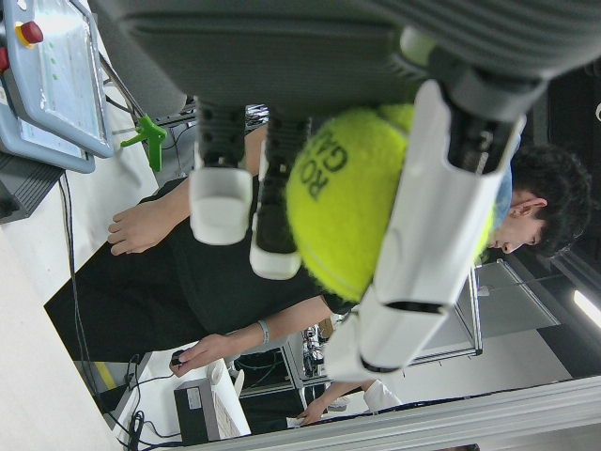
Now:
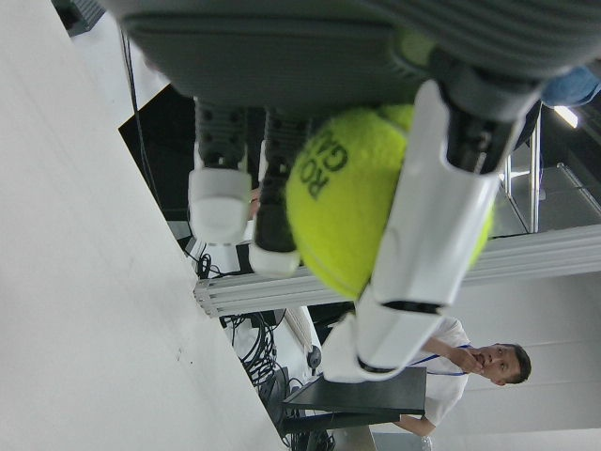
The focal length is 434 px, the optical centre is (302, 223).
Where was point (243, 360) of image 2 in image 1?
out of view
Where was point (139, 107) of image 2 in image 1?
[76, 269]
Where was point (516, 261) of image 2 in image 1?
[437, 431]
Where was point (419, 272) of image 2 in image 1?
moved
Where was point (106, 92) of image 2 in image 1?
[42, 263]
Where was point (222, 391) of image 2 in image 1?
out of view
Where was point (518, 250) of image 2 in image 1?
[437, 420]
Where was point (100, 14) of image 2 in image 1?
[43, 197]
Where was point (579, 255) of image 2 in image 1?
[492, 423]
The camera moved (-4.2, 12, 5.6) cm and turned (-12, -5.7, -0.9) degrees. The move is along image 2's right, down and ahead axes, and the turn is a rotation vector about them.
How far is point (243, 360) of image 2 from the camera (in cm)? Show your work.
In image 1: out of view, so can't triangulate
Depth ~ 91.2 cm
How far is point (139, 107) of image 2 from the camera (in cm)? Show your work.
In image 1: (76, 269)
Lens distortion: small
Corrected for the turn = (76, 269) rotated by (12, 5.7, 0.9) degrees = (128, 175)
Parallax in y = 175 - 107 = 68 px
Pixels from centre = 175 - 223 = -48 px
Depth = (focal length * move down - pixels from centre * move ahead) / parallax = (434 * 12 - (-48) * 5.6) / 68 = (5208 - (-268.8)) / 68 = 5476.8 / 68 = 80.5 cm
